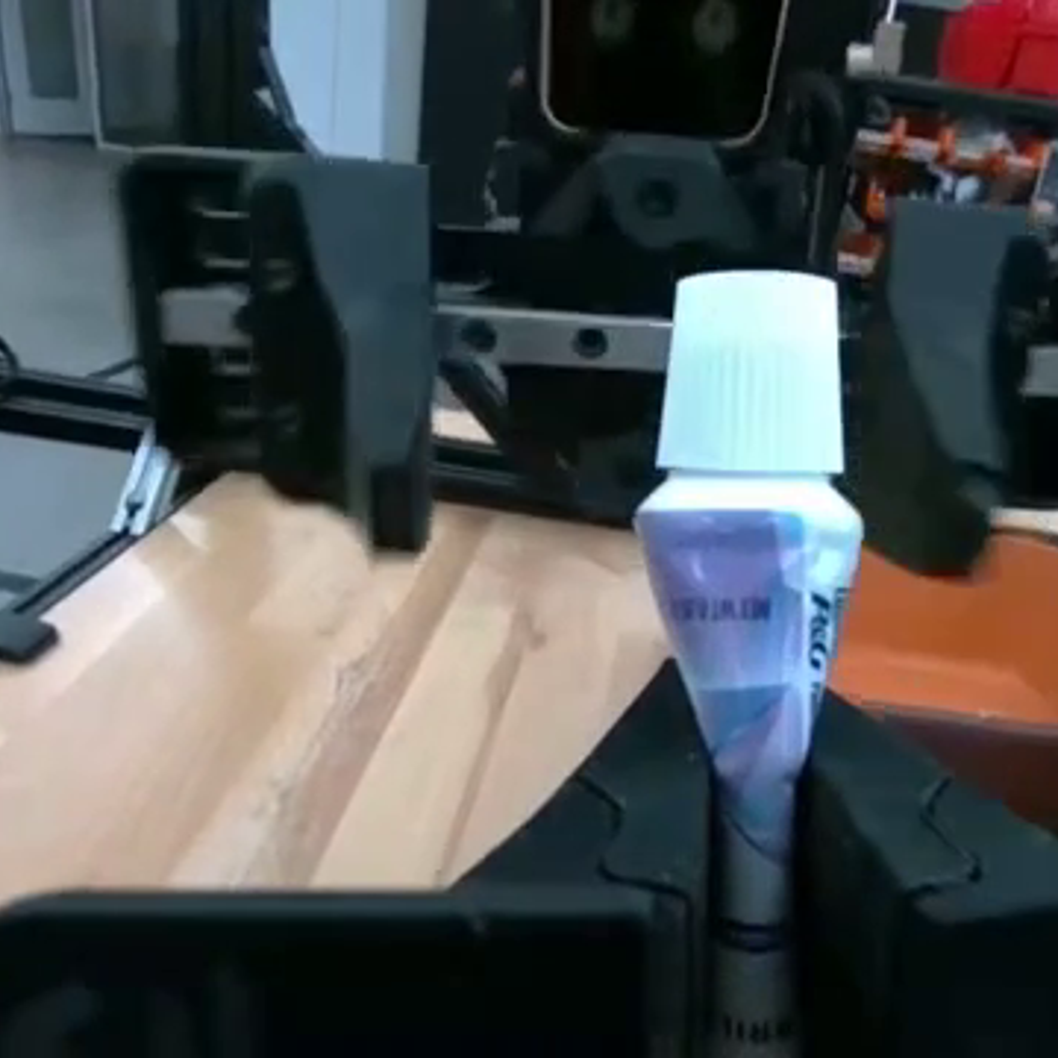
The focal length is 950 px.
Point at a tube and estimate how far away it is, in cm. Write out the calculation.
Position in the image: (747, 524)
Edge pixels: (721, 273), (792, 930)
Apparent span = √((792 - 721)² + (930 - 273)²) = 661 px
Real span ≈ 6.0 cm
Distance from the camera = focal length · real span / apparent span = 950 · 6.0 / 661 = 8.6 cm
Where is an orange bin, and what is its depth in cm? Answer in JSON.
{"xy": [1015, 645], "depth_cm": 51.0}
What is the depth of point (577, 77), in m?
0.177
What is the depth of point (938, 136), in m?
1.994
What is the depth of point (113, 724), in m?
0.392
